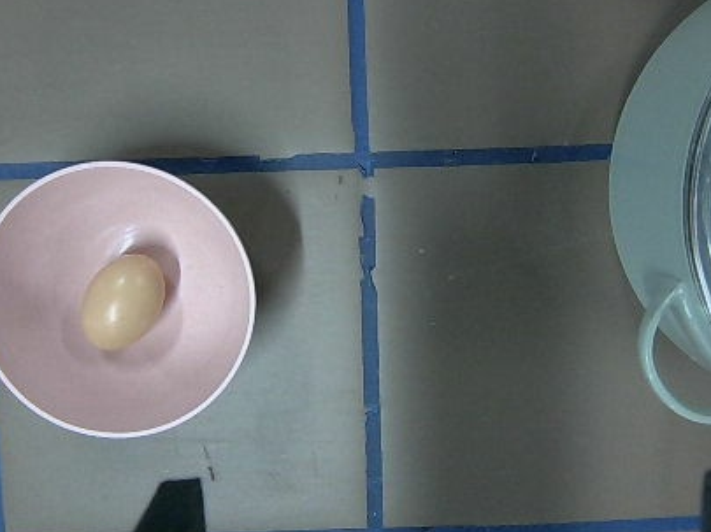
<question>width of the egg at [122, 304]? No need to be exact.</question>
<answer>2 inches</answer>
